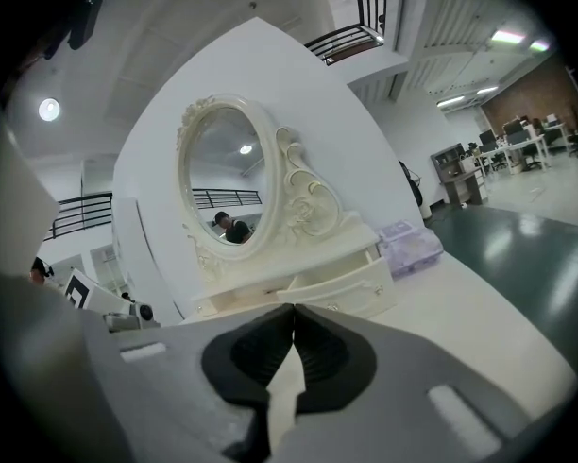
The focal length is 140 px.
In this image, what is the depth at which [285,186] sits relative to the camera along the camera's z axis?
14.80 inches

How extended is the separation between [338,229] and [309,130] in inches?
11.33

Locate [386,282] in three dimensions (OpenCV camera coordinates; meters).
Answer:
(0.127, 0.066, 0.157)

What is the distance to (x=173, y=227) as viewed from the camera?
0.722m

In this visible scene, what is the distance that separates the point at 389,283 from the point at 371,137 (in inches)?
14.11

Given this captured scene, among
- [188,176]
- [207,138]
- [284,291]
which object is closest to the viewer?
[284,291]

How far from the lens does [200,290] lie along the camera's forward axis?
710mm

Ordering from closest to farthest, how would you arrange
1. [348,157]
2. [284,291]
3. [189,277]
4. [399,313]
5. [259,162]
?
[399,313]
[284,291]
[348,157]
[259,162]
[189,277]

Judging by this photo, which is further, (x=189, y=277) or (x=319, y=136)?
(x=189, y=277)

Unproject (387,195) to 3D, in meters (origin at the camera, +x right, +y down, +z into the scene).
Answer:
(0.252, -0.095, 0.314)

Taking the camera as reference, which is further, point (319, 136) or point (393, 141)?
point (393, 141)

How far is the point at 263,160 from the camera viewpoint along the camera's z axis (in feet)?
1.354

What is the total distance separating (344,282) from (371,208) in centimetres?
25.0

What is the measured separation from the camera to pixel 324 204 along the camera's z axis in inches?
13.77

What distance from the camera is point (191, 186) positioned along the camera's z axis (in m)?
0.597

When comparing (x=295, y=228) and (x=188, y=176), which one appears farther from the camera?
(x=188, y=176)

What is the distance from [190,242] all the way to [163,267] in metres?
0.620

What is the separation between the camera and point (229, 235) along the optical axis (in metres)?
0.537

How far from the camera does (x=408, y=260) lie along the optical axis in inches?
7.42

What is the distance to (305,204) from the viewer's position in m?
0.351

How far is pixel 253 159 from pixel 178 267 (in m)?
0.844

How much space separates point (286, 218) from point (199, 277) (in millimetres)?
617

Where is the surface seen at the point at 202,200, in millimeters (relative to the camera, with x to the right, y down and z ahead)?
(-387, -138, 581)
